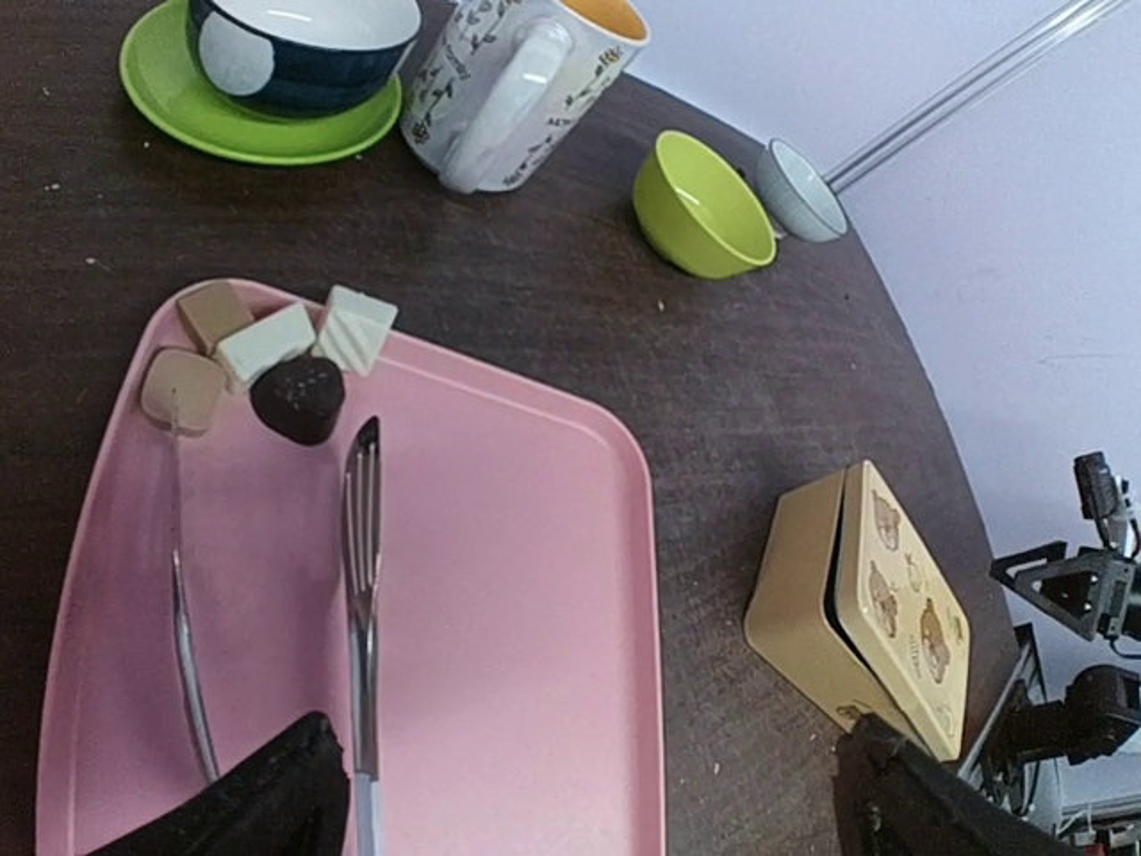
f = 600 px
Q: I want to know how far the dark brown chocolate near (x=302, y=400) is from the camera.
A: 188 mm
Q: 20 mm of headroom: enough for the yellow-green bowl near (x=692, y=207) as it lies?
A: No
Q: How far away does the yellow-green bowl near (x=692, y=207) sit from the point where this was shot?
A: 418 mm
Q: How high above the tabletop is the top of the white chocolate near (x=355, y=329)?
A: 30 mm
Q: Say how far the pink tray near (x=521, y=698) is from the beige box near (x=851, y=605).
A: 157 mm
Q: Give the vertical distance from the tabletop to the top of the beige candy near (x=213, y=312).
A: 21 mm
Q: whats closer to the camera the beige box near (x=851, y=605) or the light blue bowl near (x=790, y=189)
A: The beige box
